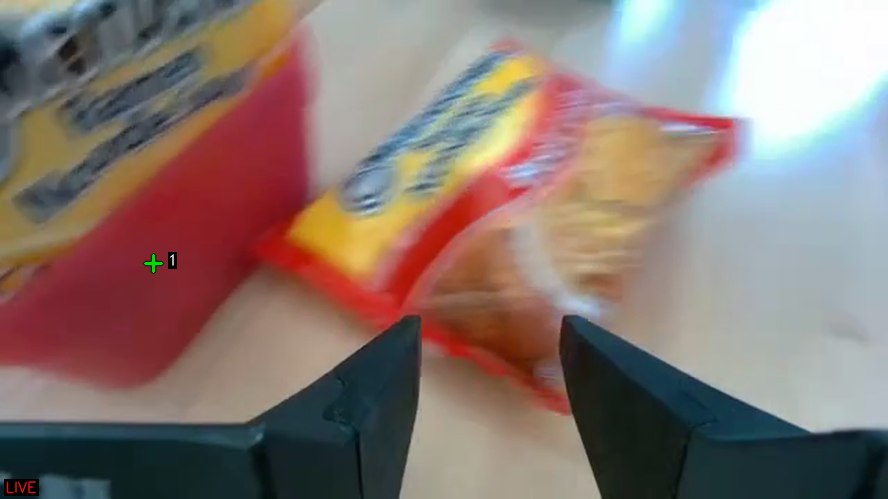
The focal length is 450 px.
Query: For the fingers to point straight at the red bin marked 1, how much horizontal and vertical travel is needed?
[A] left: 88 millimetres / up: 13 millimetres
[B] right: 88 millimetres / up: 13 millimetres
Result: [A] left: 88 millimetres / up: 13 millimetres
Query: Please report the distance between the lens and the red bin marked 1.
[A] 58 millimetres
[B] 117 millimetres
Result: [B] 117 millimetres
